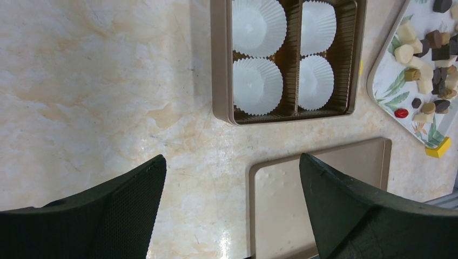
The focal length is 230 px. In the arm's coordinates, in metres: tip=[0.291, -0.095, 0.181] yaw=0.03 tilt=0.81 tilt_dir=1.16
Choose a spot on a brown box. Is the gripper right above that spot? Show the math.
Brown box: pixel (342, 55)
Going straight down, the gripper lands at: (179, 126)
Gap right in the picture ~ 0.234 m
Gap up in the picture ~ 0.098 m
Picture right, in the arm's axes = (cos(yaw), sin(yaw)) = (cos(0.03), sin(0.03)) = (1.000, 0.030)
Picture up, in the arm's axes = (-sin(yaw), cos(yaw)) = (-0.030, 1.000)
Move = gap right * picture right + gap up * picture up = 0.234 * (1.000, 0.030) + 0.098 * (-0.030, 1.000) = (0.231, 0.105) m
New position = tip + move = (0.291, -0.095) + (0.231, 0.105) = (0.522, 0.010) m
Length of the move = sqrt(0.231**2 + 0.105**2) = 0.254 m
Lined up (within 0.02 m)? 0.254 >= 0.02, so no
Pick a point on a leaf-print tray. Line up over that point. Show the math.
Leaf-print tray: pixel (393, 93)
Going straight down, the gripper lands at: (179, 126)
Gap right in the picture ~ 0.418 m
Gap up in the picture ~ 0.044 m
Picture right, in the arm's axes = (cos(yaw), sin(yaw)) = (cos(0.03), sin(0.03)) = (1.000, 0.030)
Picture up, in the arm's axes = (-sin(yaw), cos(yaw)) = (-0.030, 1.000)
Move = gap right * picture right + gap up * picture up = 0.418 * (1.000, 0.030) + 0.044 * (-0.030, 1.000) = (0.417, 0.057) m
New position = tip + move = (0.291, -0.095) + (0.417, 0.057) = (0.708, -0.038) m
Length of the move = sqrt(0.417**2 + 0.057**2) = 0.421 m
Lined up already (within 0.02 m)? 0.421 >= 0.02, so no
